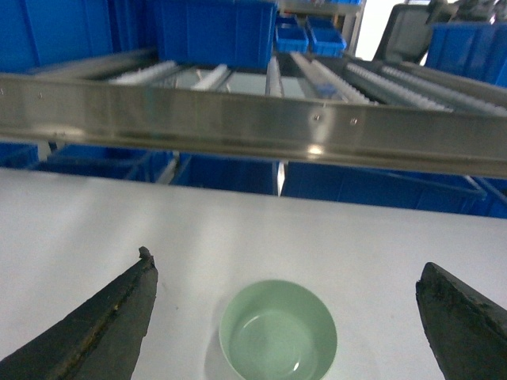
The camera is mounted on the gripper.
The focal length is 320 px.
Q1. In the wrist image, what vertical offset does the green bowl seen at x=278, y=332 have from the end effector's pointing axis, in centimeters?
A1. Down 24.6 centimeters

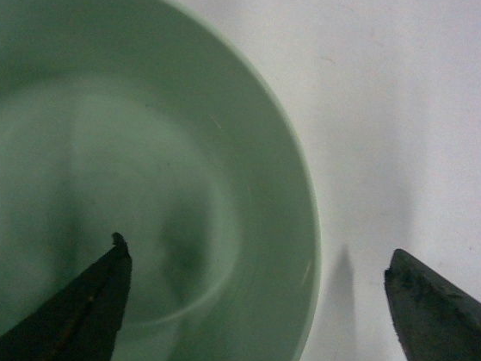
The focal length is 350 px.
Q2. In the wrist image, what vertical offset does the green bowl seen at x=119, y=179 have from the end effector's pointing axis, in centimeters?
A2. Up 1.3 centimeters

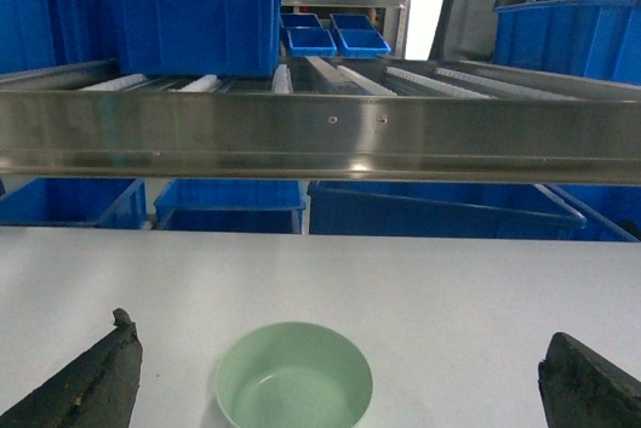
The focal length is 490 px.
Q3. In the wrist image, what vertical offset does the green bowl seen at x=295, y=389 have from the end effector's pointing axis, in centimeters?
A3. Down 25.1 centimeters

